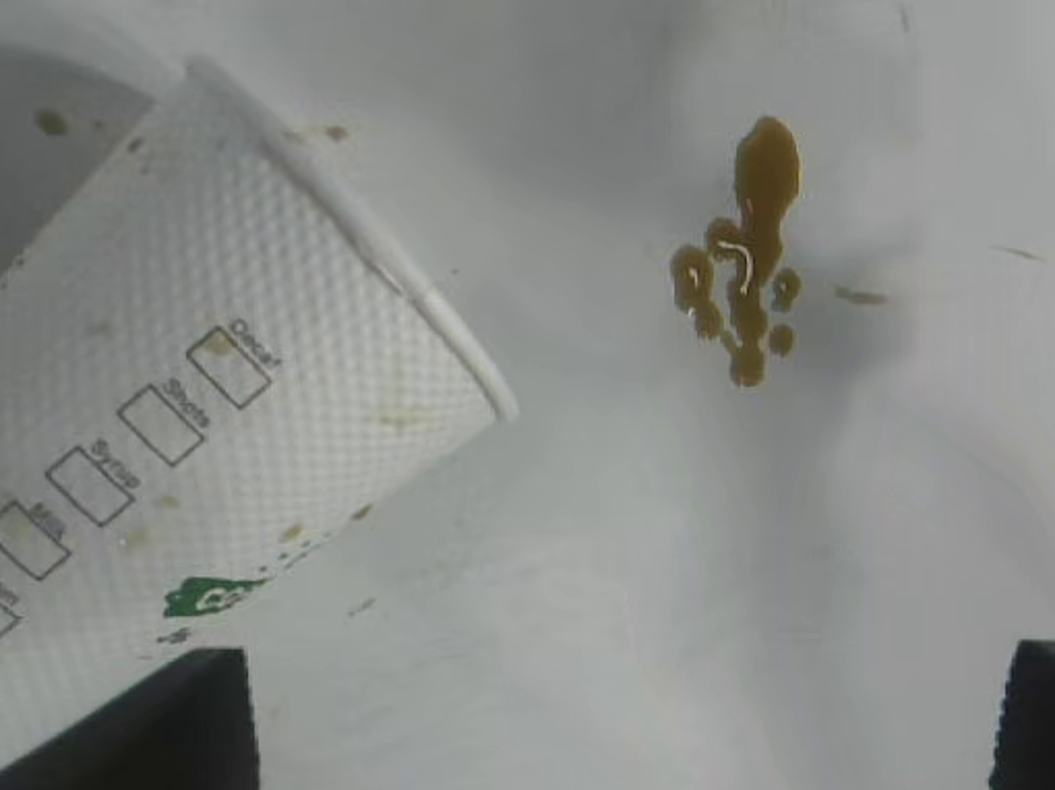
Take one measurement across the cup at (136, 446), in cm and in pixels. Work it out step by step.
Real span: about 6.5 cm
Edge pixels: (9, 269), (245, 597)
Span in pixels = sqrt((245 - 9)^2 + (597 - 269)^2) = 404 px
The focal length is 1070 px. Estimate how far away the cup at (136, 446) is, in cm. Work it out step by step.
Distance from the camera = focal length * real span / span in pixels = 1070 * 6.5 / 404 = 17.2 cm
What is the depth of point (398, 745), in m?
0.275
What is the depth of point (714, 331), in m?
0.292
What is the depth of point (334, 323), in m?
0.168
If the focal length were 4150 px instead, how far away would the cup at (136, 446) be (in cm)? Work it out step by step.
Distance from the camera = focal length * real span / span in pixels = 4150 * 6.5 / 404 = 66.8 cm
